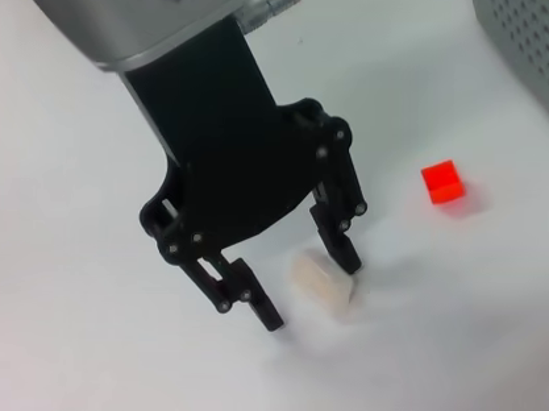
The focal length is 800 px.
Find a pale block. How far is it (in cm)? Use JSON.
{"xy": [323, 281], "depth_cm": 36.6}
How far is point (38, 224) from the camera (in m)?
0.461
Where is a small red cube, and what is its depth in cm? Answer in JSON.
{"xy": [443, 182], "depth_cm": 37.1}
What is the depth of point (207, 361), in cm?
35.9
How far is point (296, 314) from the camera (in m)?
0.361
